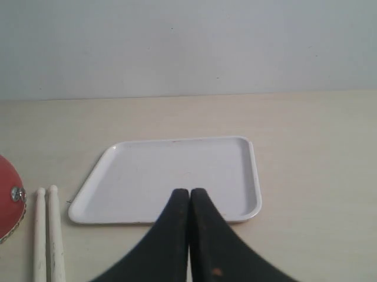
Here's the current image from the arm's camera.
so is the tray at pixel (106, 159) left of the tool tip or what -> yes
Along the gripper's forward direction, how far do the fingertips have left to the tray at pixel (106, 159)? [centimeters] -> 36.0cm
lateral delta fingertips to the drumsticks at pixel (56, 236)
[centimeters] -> left: 16.8cm
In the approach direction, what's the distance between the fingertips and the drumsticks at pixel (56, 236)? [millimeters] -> 207mm
